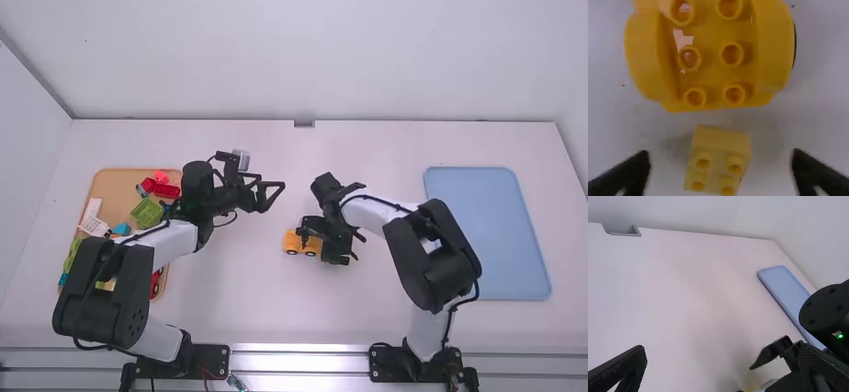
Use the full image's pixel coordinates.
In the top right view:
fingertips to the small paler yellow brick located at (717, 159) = 1.3 centimetres
